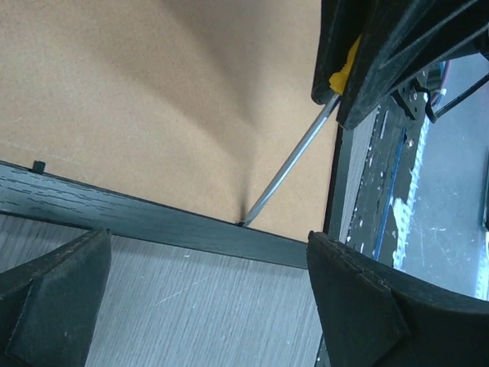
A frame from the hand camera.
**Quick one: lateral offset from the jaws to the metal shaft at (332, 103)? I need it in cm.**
Looks like 6.6 cm right.

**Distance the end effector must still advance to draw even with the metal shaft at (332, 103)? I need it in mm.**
74 mm from the fingertips.

